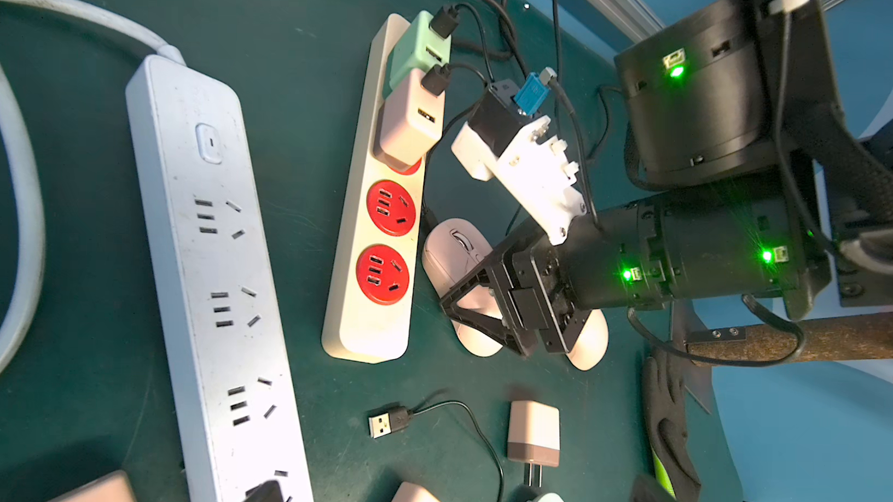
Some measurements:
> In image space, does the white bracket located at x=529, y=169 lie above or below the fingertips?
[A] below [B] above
[B]
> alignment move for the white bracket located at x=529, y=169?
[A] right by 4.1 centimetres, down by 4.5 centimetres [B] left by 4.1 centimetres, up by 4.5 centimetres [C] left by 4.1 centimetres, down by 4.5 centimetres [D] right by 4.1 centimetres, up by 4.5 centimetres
[D]
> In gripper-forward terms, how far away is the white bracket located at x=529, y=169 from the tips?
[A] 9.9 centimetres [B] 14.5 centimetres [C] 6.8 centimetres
[B]
